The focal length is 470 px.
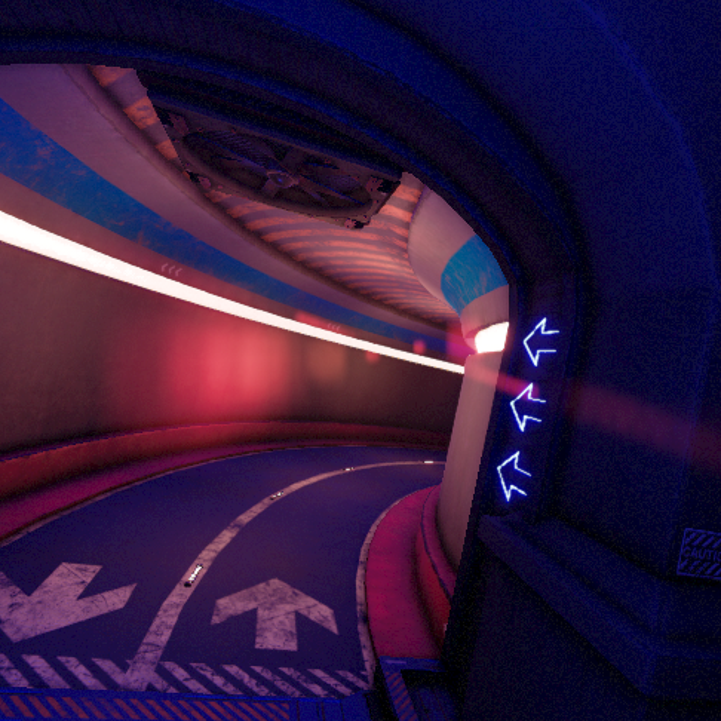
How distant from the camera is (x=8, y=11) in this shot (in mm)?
8021

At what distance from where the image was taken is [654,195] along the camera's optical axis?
6.37 m

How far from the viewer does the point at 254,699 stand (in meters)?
9.11

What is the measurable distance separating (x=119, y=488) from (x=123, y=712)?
466 inches

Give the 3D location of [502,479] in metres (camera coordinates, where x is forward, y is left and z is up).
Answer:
(10.00, -3.07, -2.55)

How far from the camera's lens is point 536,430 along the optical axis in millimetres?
9137

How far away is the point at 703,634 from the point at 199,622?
1011 cm

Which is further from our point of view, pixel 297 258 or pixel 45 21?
pixel 297 258

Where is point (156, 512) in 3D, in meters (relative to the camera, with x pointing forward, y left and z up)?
(17.32, 7.00, -5.27)

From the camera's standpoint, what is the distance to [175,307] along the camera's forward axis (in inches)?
936

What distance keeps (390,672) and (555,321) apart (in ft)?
26.2

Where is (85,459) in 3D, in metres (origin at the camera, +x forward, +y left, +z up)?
(19.42, 10.52, -3.78)

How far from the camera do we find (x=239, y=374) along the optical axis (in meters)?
30.2

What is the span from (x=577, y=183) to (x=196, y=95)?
7754 millimetres

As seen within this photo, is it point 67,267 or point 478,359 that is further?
point 67,267

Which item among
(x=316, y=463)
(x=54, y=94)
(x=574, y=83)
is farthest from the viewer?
(x=316, y=463)

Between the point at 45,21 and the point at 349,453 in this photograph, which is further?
the point at 349,453

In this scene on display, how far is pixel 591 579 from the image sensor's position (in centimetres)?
650

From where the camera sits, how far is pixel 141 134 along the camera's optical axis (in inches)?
536

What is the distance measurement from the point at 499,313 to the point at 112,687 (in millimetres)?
11494

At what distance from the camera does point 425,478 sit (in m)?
31.5

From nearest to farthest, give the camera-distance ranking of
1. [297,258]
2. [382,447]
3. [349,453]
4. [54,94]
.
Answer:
[54,94] → [297,258] → [349,453] → [382,447]

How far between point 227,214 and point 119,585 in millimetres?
14208
